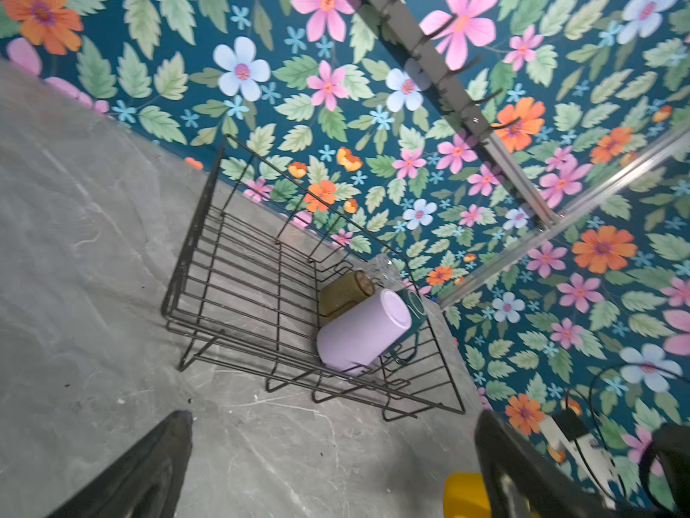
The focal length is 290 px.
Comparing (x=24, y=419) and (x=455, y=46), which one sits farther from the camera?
(x=455, y=46)

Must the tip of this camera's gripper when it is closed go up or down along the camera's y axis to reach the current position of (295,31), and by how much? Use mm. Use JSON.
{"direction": "up", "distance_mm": 393}

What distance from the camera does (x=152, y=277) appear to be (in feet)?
1.160

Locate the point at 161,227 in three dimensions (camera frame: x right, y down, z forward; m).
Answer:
(-0.265, -0.042, 0.404)

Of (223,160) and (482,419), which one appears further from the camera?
(223,160)

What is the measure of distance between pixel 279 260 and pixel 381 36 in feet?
1.306

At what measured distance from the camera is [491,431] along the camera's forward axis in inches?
3.36

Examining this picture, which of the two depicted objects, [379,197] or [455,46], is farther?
[379,197]

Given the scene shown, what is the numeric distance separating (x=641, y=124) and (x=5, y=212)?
1.132 meters

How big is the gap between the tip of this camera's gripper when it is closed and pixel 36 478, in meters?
0.269

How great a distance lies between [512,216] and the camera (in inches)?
32.82

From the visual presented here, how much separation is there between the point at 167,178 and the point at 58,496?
402mm

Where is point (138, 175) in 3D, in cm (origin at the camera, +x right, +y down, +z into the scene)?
(-31.8, -12.1, 43.3)

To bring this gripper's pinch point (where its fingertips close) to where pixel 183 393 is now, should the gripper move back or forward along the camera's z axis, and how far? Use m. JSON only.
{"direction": "forward", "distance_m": 0.209}

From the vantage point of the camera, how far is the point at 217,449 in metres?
0.295

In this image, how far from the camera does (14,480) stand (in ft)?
0.639

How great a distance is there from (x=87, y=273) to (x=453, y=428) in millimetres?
681

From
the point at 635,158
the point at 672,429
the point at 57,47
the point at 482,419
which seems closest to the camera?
the point at 482,419

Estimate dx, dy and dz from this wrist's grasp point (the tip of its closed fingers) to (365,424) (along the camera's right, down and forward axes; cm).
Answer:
(3.5, 19.1, 35.9)

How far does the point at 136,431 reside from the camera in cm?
25.7

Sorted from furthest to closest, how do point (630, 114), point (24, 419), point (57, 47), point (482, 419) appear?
point (630, 114), point (57, 47), point (24, 419), point (482, 419)

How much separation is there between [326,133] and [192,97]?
0.799ft

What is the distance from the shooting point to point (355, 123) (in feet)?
1.908

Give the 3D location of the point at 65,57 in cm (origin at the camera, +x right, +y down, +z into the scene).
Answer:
(-42.4, -28.7, 42.4)

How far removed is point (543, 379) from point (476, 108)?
0.646m

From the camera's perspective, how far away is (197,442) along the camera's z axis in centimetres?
28.5

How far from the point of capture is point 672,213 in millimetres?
695
